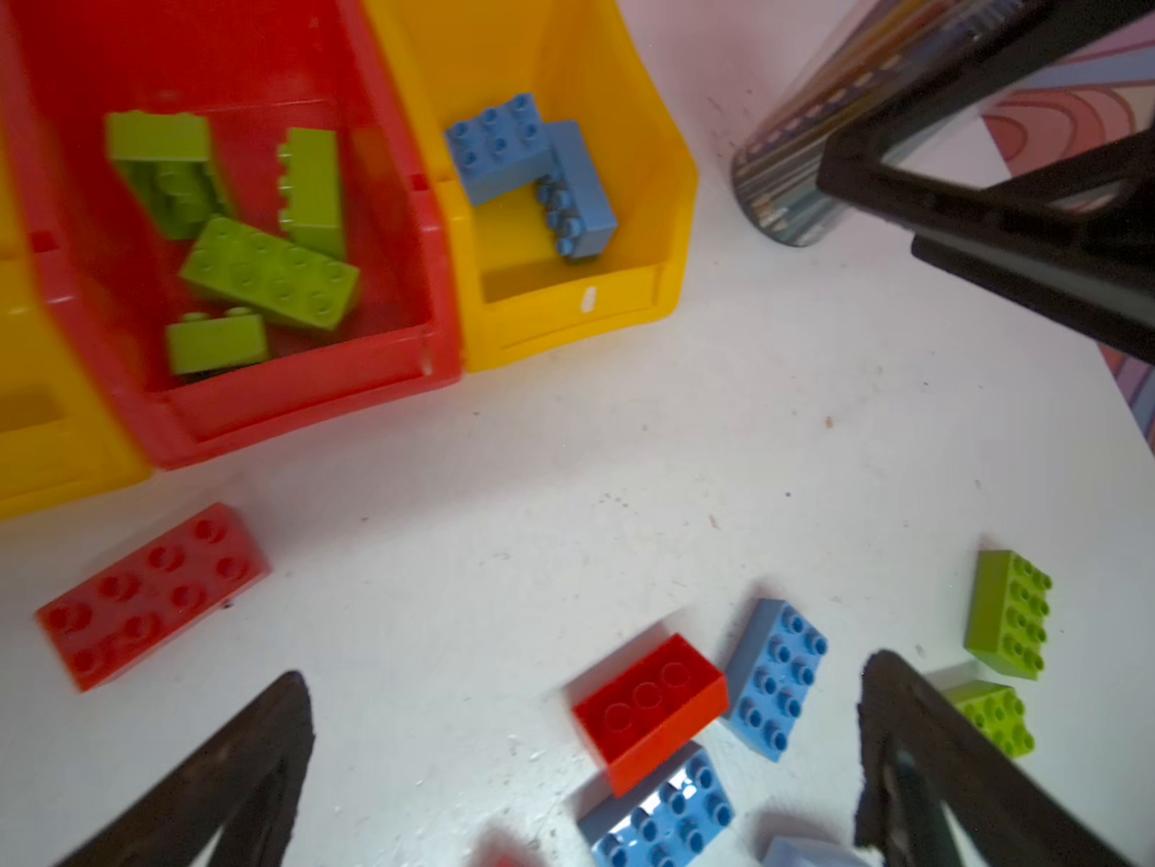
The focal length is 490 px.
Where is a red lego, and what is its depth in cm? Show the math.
Location: (106, 624)
Edges: (130, 554), (177, 633)
Size in pixels = sqrt((177 - 130)**2 + (633 - 554)**2) = 92 px
Physical size ~ 3.2 cm
Distance = focal length * physical size / size in pixels = 490 * 3.2 / 92 = 17.0 cm
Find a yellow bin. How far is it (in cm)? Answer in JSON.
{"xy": [472, 52], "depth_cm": 27.3}
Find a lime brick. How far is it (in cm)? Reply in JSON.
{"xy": [246, 266], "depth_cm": 20.6}
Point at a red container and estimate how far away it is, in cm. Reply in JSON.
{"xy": [260, 64], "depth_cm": 23.1}
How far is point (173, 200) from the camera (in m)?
0.204
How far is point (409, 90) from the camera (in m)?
0.185
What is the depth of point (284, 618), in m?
0.203
